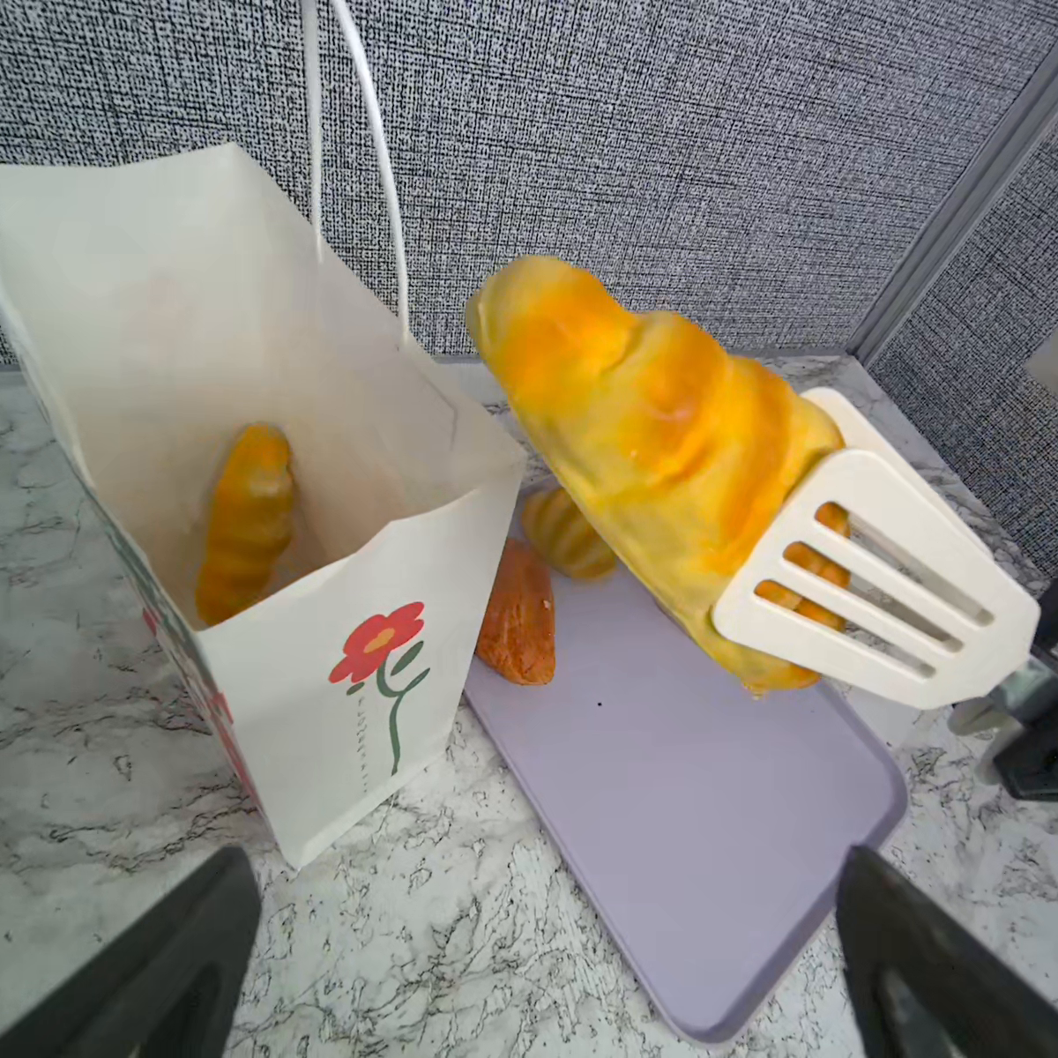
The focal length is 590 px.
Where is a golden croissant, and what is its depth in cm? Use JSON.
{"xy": [676, 438], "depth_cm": 12.8}
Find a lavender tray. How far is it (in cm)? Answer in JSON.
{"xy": [705, 799], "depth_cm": 42.3}
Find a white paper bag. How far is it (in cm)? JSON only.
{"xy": [189, 324], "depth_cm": 30.0}
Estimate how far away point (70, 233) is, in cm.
23.9
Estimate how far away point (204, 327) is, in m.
0.31
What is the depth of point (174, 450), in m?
0.34
